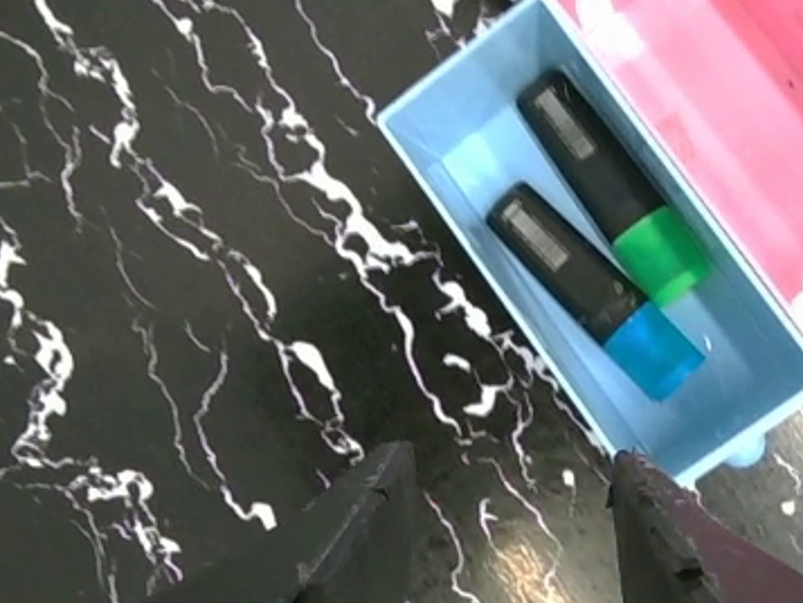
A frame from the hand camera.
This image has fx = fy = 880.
Find the light blue bin. Give the pixel, then the depth in inches.
(468, 154), 14.8 inches
